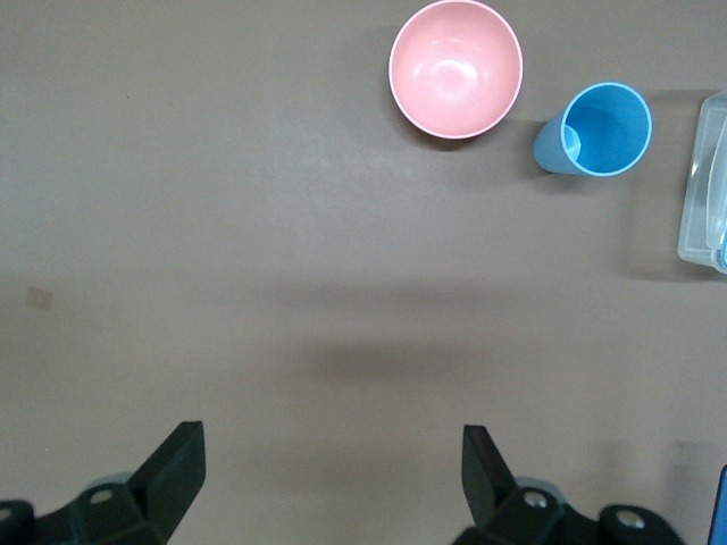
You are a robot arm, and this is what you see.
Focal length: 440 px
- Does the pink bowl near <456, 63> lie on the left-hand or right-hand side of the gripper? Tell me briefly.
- Relative to the gripper, the pink bowl near <456, 63> is on the right.
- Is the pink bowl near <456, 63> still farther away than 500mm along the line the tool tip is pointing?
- No
